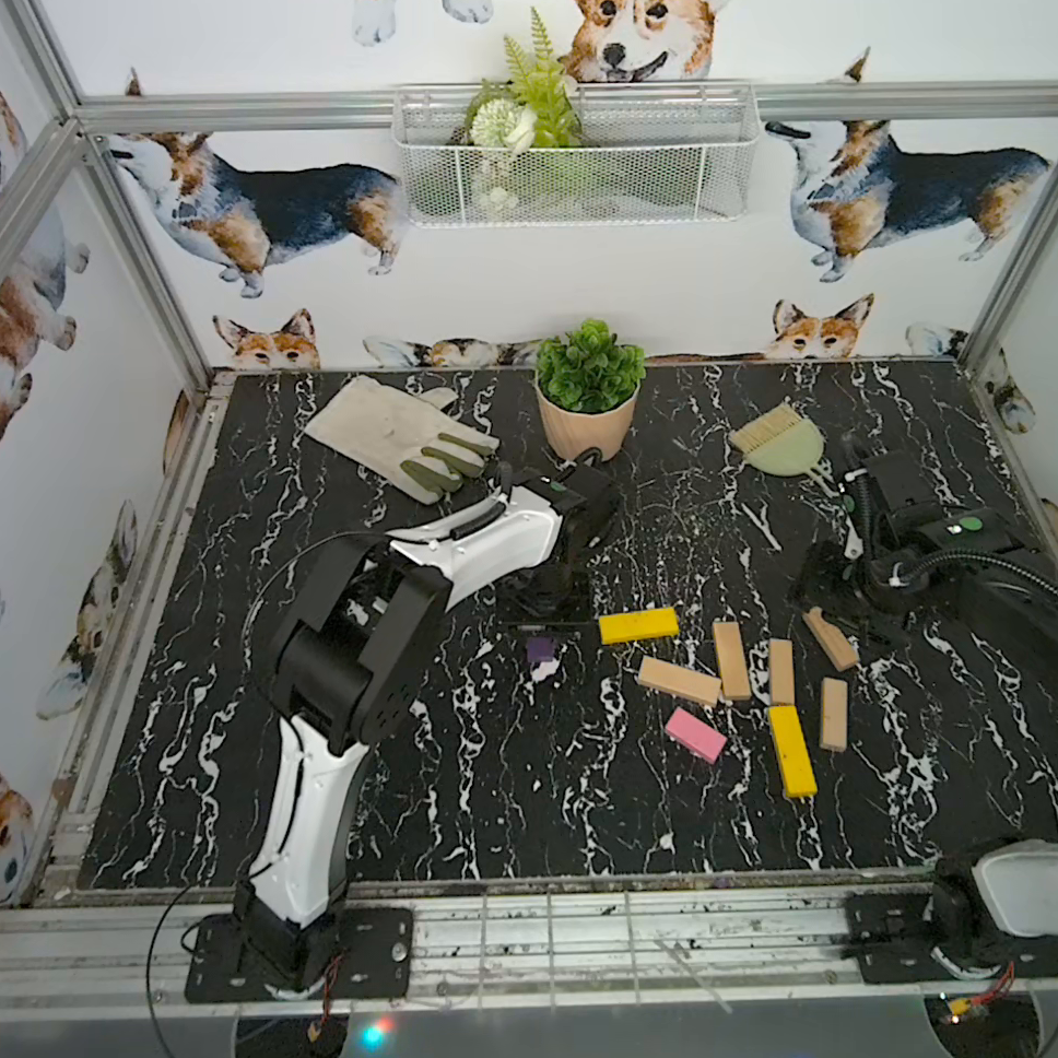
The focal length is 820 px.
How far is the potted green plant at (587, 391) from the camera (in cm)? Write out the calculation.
Physical size ≈ 12.9 cm
Edge pixels: (537, 391), (637, 391)
Size in the image = 637 - 537 = 100 px
Distance from the camera = focal length * physical size / size in the image = 820 * 12.9 / 100 = 105.8 cm
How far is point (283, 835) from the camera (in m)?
0.608
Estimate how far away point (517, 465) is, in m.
1.129
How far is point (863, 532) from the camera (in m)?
0.694
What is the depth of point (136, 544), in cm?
109.6
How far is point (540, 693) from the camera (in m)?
0.915
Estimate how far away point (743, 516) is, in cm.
107.1
